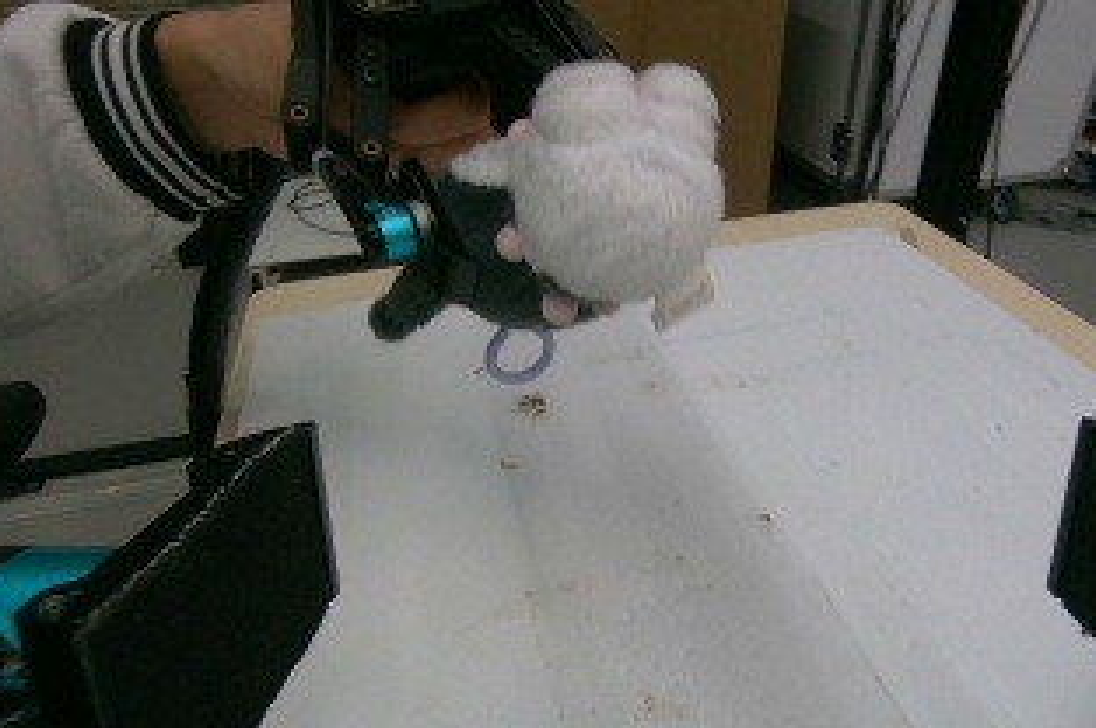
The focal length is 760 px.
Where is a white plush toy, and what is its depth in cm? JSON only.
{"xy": [607, 169], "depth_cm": 16.5}
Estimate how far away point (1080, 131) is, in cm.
228.0
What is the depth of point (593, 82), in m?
0.16
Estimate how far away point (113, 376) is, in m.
1.67
